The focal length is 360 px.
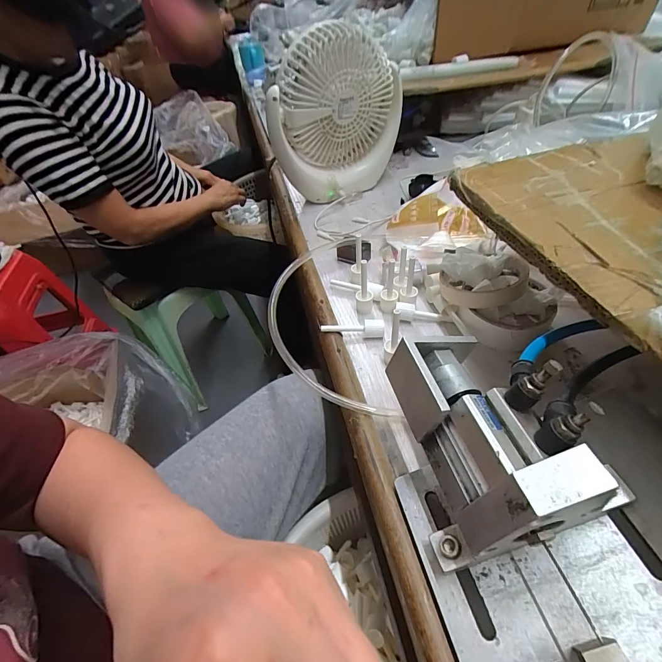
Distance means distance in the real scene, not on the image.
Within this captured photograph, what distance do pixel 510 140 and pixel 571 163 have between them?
0.808 feet

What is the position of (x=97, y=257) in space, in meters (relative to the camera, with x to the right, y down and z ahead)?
(-1.063, -0.333, 1.623)

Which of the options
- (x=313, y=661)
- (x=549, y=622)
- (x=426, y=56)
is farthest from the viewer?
(x=426, y=56)

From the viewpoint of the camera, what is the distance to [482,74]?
59.6 cm

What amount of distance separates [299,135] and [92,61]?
484mm

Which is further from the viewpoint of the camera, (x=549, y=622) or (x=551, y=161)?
(x=551, y=161)

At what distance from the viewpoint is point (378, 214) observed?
0.546 m

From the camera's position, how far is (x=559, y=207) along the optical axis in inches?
10.43

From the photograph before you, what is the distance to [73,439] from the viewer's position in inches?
10.48

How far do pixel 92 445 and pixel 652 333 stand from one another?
0.351 m

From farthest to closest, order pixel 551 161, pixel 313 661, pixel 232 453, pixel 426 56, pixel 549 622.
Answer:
pixel 426 56, pixel 232 453, pixel 551 161, pixel 549 622, pixel 313 661

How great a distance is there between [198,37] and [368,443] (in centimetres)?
218.7

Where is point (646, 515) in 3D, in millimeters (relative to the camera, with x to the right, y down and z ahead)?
(169, 99, 191)

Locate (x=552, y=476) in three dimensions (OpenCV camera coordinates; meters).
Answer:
(0.100, 0.066, 0.161)

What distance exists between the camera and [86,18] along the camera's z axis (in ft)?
1.554

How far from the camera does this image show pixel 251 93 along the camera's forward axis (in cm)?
109.4

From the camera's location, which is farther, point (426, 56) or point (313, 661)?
point (426, 56)

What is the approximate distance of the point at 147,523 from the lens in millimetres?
172

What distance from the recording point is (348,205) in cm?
56.6

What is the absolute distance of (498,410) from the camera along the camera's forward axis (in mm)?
198

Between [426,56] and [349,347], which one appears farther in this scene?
[426,56]

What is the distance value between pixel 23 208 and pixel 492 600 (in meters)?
2.079

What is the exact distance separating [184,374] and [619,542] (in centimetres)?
102.7
